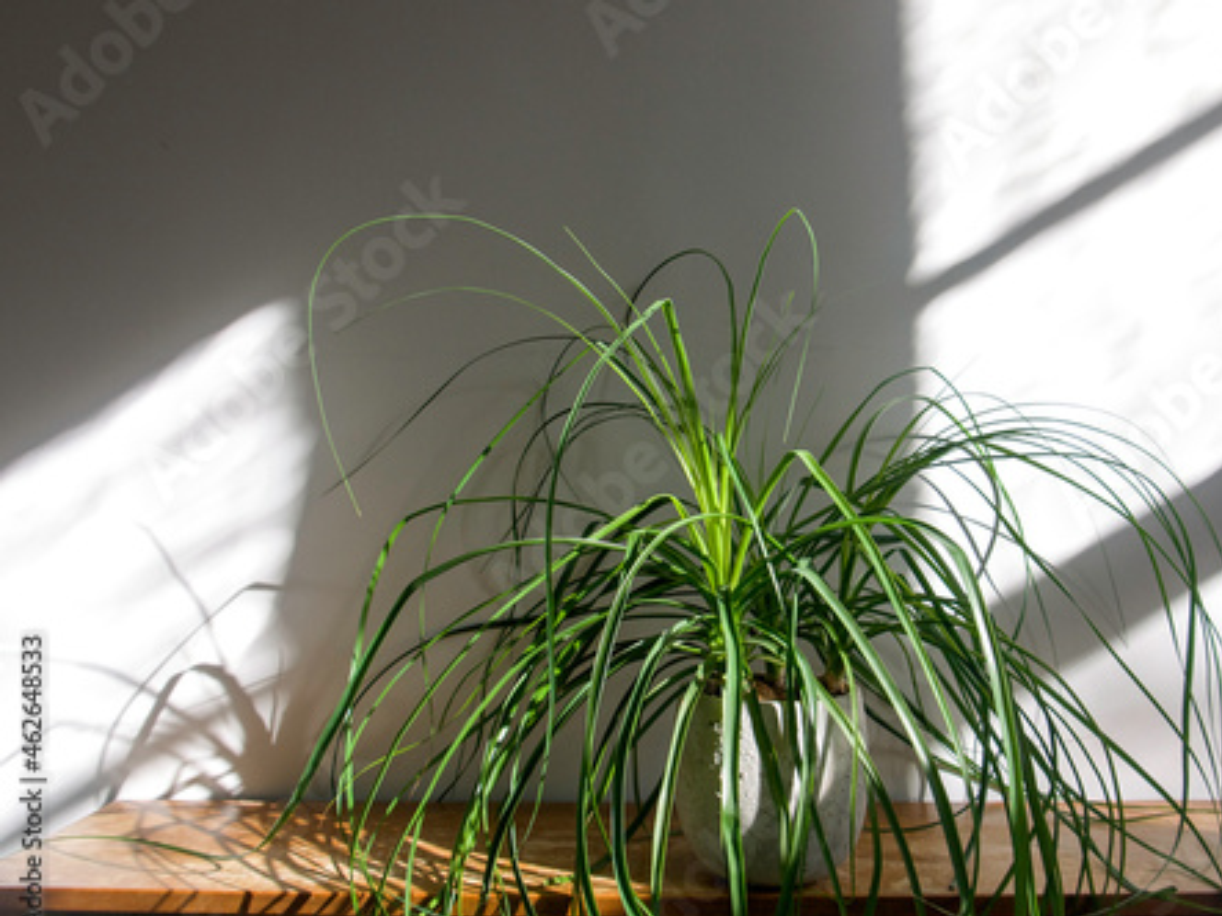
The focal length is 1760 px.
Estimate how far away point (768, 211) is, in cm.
163.7
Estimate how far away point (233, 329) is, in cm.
166.7
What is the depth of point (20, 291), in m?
1.687
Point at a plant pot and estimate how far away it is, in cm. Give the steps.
Position in the image: (759, 798)
Endpoints: (679, 779), (864, 804)
Apparent size = sqrt((864 - 679)^2 + (804 - 779)^2) = 187 px
Physical size: about 14.5 cm
Distance = focal length * physical size / apparent size = 1760 * 14.5 / 187 = 136.5 cm
